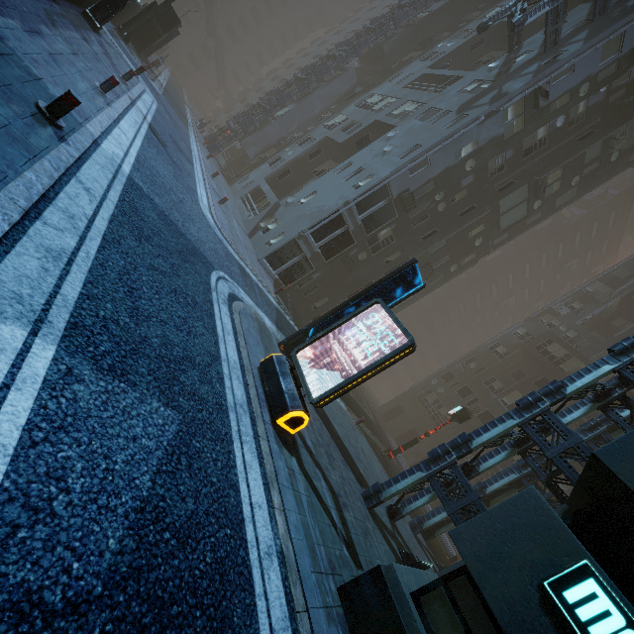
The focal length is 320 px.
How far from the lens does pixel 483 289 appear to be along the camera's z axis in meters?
51.7

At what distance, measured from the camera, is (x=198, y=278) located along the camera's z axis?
25.1 ft

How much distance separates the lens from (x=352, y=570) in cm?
603

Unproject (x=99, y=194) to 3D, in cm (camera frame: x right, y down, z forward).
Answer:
(-381, -214, 555)

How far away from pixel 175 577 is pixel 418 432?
3343 cm

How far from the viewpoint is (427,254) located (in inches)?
869

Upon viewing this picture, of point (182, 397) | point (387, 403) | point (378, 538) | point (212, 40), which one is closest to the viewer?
point (182, 397)

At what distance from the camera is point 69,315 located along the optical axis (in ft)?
11.2

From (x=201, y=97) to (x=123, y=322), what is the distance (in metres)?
80.0

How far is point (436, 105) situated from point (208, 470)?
2367 centimetres

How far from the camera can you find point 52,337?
305 centimetres

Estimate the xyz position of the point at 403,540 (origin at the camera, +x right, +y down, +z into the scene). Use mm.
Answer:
(3080, 7939, 11266)

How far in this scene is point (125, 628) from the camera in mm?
2244

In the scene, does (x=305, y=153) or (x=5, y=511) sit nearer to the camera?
(x=5, y=511)

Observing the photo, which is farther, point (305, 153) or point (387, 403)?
point (387, 403)

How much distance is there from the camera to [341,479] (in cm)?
866

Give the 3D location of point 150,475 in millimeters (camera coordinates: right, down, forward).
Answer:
(-1667, 1588, 3166)

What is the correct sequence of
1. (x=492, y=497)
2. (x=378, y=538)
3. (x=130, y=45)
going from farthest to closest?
(x=130, y=45)
(x=492, y=497)
(x=378, y=538)

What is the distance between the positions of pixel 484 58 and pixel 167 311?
1248 inches

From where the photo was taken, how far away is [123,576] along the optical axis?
243 centimetres

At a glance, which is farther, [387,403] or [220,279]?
[387,403]

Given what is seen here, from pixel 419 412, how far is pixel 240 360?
3090cm

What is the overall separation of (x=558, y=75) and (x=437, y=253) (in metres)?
11.1
